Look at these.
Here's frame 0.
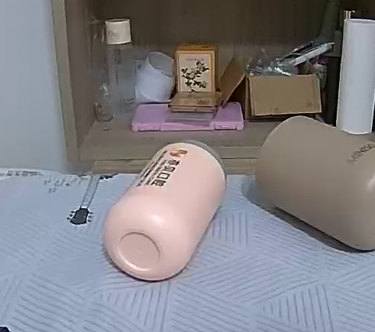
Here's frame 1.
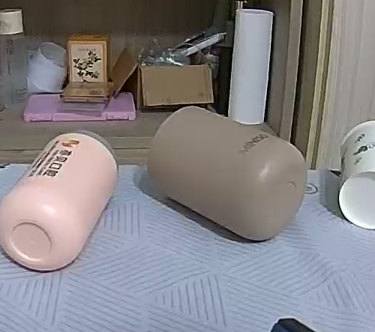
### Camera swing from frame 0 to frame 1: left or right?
right

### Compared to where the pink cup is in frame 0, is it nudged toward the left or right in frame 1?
left

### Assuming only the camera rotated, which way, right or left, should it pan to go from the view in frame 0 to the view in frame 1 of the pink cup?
right

